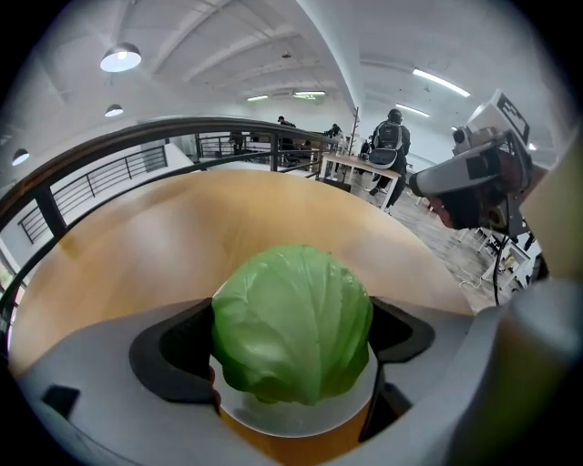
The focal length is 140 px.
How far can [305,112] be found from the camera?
15.374ft

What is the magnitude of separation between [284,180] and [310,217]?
21.3 centimetres

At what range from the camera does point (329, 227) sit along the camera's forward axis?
0.771 ft

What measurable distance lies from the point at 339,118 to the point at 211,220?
22.393 ft

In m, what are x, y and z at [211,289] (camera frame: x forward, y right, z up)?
(0.126, -0.084, -0.063)

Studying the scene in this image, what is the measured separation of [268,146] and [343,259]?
4.758m

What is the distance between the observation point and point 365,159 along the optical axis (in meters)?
1.935

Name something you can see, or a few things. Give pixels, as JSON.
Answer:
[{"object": "dish", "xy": [301, 420]}, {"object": "cabbage", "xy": [291, 318]}]

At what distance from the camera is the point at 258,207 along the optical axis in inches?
10.45

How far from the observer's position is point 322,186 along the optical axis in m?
0.409

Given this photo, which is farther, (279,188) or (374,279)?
(279,188)

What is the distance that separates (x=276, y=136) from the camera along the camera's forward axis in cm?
98.5

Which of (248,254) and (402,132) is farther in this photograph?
(402,132)

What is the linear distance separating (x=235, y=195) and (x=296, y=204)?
0.477 ft

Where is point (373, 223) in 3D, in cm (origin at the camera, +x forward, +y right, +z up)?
(26.4, 17.2, 1.4)

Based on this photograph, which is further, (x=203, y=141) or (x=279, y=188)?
(x=203, y=141)

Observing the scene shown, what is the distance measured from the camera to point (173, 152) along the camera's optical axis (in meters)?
3.304

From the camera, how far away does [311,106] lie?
450.3cm
